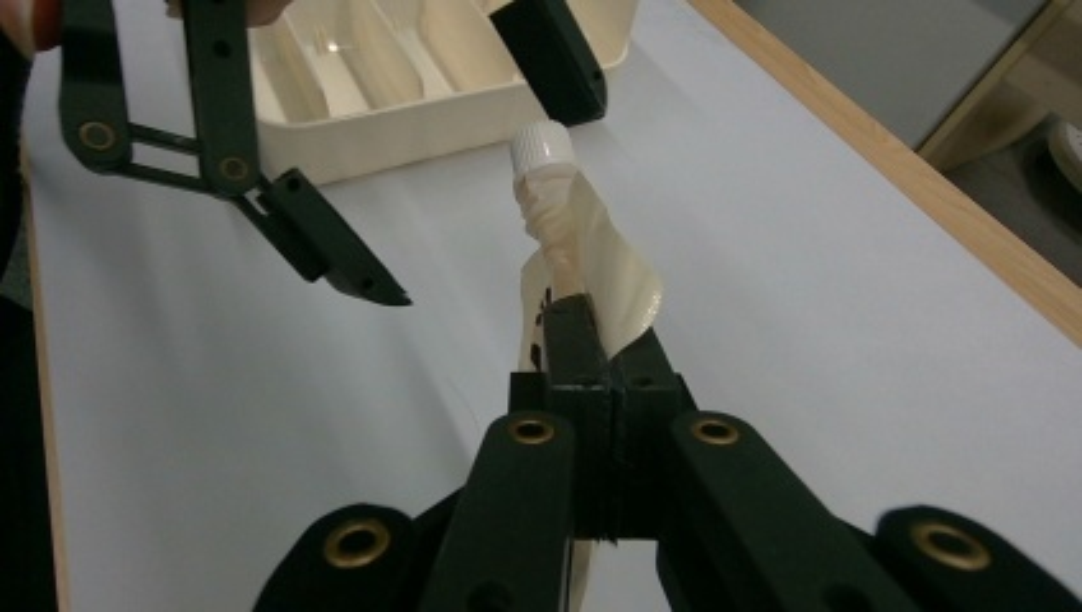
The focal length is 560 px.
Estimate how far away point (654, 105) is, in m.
0.400
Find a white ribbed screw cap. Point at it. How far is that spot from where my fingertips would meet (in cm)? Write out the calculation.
Where the fingertips would meet: pixel (583, 337), depth: about 11.2 cm
White ribbed screw cap: pixel (542, 149), depth: about 13.7 cm
Forward = object depth - fingertip depth = 13.7 - 11.2 = 2.5 cm
Right of the fingertips: about -0.8 cm
Down from the fingertips: about -4.5 cm
Total distance = sqrt(forward^2 + right^2 + down^2) = sqrt(2.5^2 + (-0.8)^2 + (-4.5)^2) = 5.2 cm
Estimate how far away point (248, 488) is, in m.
0.216
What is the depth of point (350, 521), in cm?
6.0
